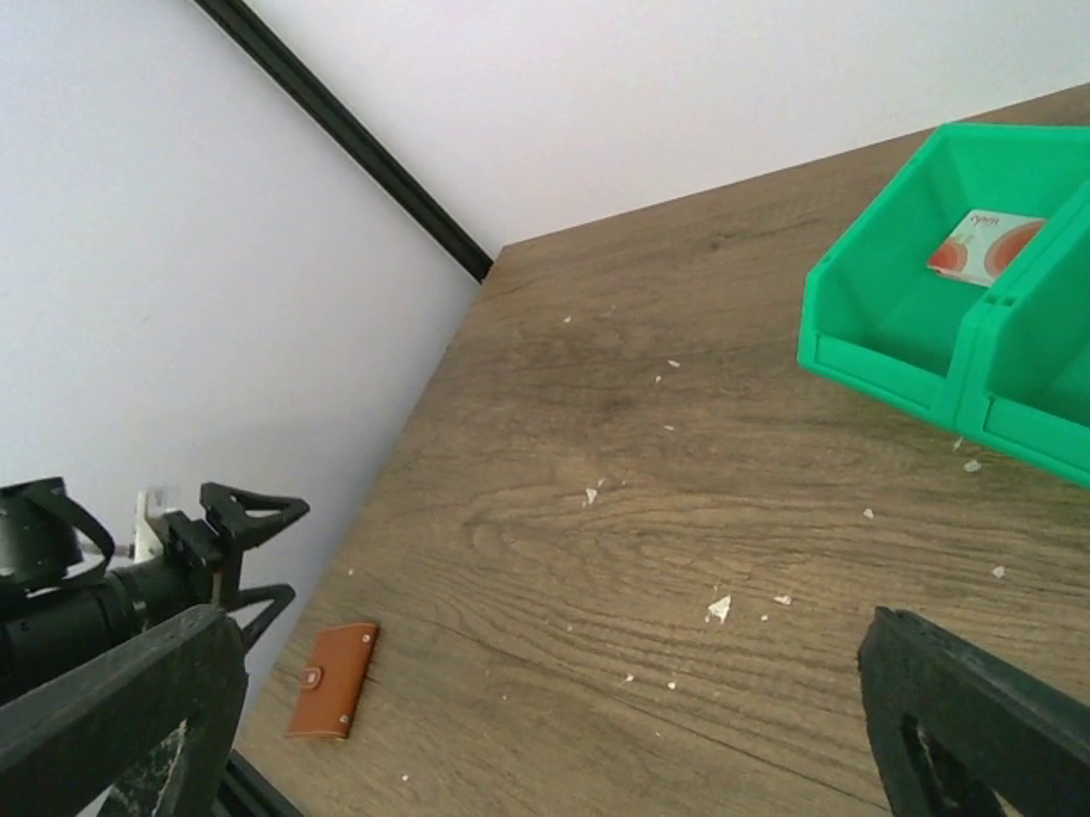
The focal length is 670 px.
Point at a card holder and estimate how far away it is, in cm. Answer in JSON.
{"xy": [331, 681], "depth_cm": 62.7}
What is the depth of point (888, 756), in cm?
8.6
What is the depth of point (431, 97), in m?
0.77
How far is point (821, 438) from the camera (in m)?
0.46
